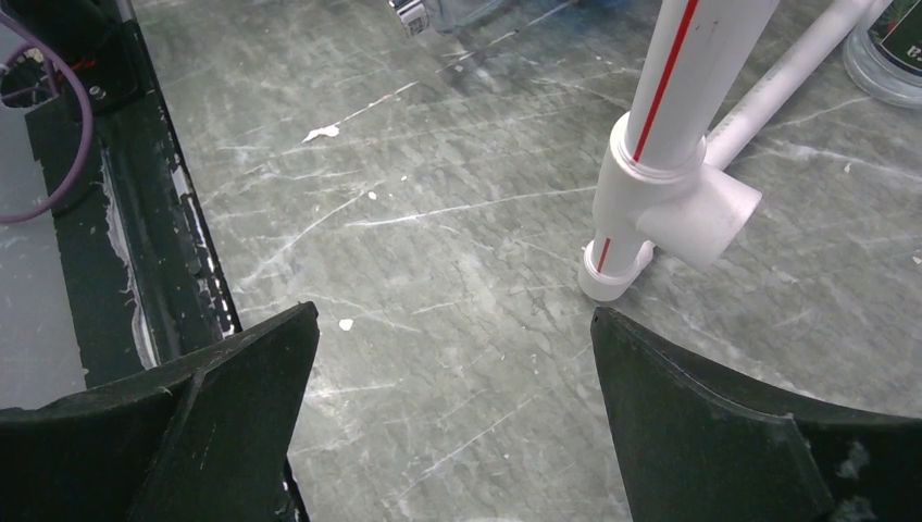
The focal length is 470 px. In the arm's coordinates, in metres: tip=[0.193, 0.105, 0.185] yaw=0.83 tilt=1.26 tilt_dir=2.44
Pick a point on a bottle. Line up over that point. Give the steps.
Bottle: at (885, 38)
Where the gripper would land: (495, 387)
Gap right in the image ≈ 0.283 m
Gap up in the image ≈ 0.229 m
Image right, in the arm's axes = (cos(yaw), sin(yaw)) = (cos(0.83), sin(0.83)) = (0.675, 0.738)
Image up, in the arm's axes = (-sin(yaw), cos(yaw)) = (-0.738, 0.675)
Move = gap right × image right + gap up × image up = 0.283 × (0.675, 0.738) + 0.229 × (-0.738, 0.675) = (0.022, 0.363) m
Goal = tip + move = (0.193, 0.105) + (0.022, 0.363) = (0.215, 0.468) m
Length of the move = √(0.022² + 0.363²) = 0.364 m
Lined up before the move (within 0.02 m)? 0.364 ≥ 0.02, so no
